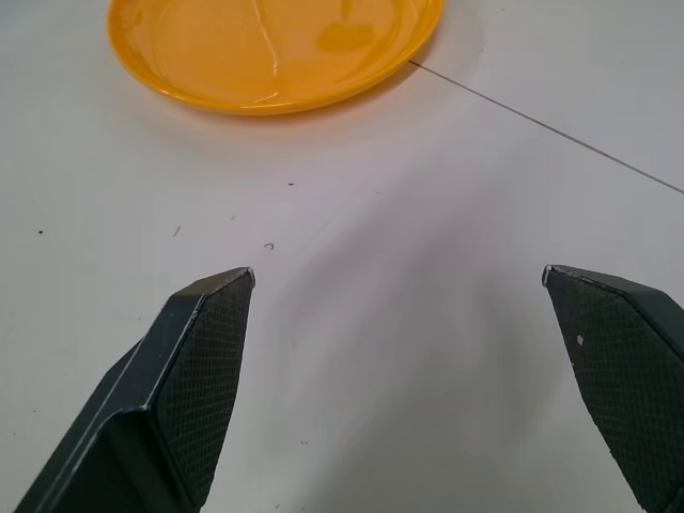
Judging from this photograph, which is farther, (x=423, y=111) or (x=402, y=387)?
(x=423, y=111)

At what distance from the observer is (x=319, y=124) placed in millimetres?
227

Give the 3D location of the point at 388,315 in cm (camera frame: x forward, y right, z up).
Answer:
(16.7, 2.0, -2.4)

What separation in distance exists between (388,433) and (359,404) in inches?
0.53

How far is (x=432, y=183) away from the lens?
205 mm

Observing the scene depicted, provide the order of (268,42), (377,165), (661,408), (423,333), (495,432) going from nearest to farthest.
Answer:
(661,408) < (495,432) < (423,333) < (377,165) < (268,42)

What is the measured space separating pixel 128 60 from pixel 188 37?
46mm

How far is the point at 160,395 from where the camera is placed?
0.192 ft

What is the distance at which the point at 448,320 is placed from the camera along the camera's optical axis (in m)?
0.163

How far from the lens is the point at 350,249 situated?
0.185m

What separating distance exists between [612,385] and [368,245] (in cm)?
11.9

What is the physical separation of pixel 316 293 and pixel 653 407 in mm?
122

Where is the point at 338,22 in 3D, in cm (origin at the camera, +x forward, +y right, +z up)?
(26.9, 0.1, 15.0)

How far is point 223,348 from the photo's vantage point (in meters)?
0.082

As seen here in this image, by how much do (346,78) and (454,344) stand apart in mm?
161

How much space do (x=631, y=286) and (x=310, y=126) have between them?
0.591ft

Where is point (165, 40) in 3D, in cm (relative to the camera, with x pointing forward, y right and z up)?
(26.4, -10.8, 13.6)

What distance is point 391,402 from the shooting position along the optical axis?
14.7 centimetres

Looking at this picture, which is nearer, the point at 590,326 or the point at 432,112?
the point at 590,326

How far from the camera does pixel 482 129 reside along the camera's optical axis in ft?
0.734

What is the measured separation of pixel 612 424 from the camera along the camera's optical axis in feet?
0.252

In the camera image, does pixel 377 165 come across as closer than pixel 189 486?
No

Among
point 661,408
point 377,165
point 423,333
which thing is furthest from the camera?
point 377,165
